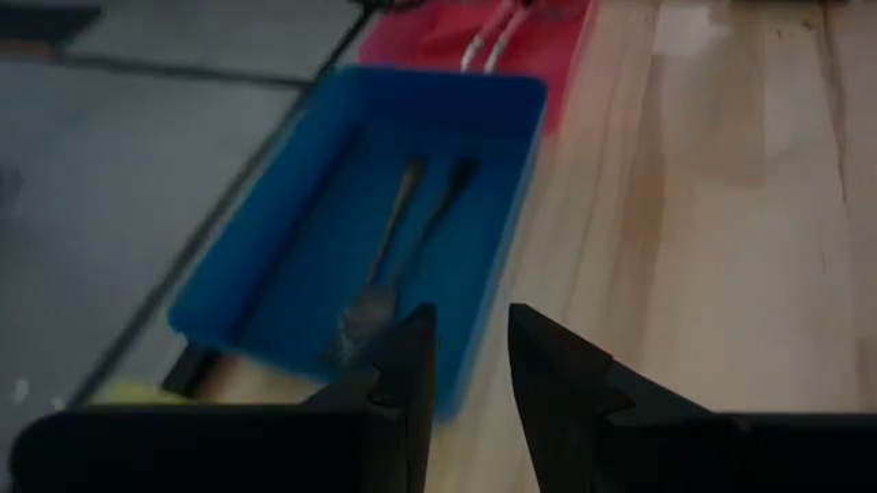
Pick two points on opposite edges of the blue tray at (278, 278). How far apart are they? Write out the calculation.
Actual size ≈ 23.5 cm
Opposite edges: (310, 374), (402, 72)
Size in the image = √((402 − 310)² + (374 − 72)²) = 316 px
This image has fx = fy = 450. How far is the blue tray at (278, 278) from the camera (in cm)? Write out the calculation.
Depth = focal length × actual size ÷ size in the image = 450 × 23.5 ÷ 316 = 33.5 cm
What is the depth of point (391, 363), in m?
0.072
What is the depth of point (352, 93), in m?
0.379
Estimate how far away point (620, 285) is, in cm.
29.8
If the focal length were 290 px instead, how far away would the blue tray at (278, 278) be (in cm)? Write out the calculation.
Depth = focal length × actual size ÷ size in the image = 290 × 23.5 ÷ 316 = 21.6 cm
